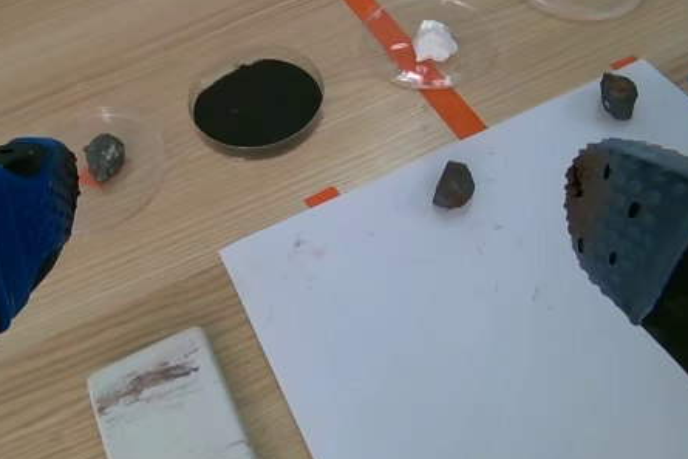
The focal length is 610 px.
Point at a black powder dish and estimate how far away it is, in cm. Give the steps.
Location: (257, 102)
Edges: (196, 123), (321, 85)
Size in pixels = sqrt((321 - 196)^2 + (123 - 85)^2) = 131 px
True size ≈ 8.7 cm
Depth = focal length * true size / size in pixels = 610 * 8.7 / 131 = 40.5 cm
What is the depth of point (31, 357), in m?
0.32
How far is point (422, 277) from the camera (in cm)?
32.1
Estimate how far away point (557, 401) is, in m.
0.28
